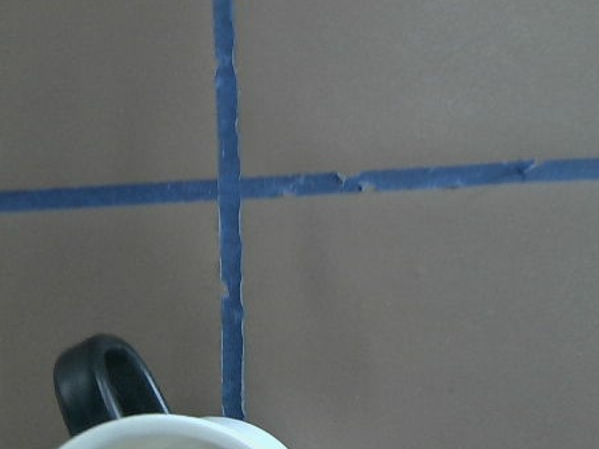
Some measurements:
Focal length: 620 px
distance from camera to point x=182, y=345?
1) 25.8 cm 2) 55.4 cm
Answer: 1
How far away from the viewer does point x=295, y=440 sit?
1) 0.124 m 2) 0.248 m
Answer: 2
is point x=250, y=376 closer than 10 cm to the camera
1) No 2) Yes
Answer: 1
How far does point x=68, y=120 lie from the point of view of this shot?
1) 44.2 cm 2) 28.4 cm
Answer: 2
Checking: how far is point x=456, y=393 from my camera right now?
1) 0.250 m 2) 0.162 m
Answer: 1
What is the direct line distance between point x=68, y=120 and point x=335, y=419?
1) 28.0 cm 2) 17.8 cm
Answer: 2
